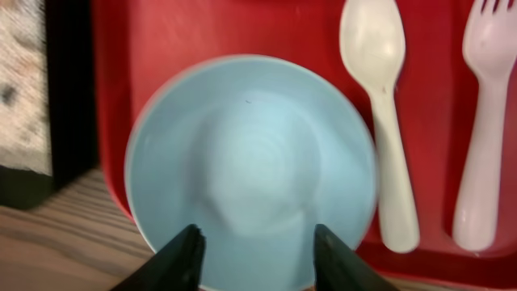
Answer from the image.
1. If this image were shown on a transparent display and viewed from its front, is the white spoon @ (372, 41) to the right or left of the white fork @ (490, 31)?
left
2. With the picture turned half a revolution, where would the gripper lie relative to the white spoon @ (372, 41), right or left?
right
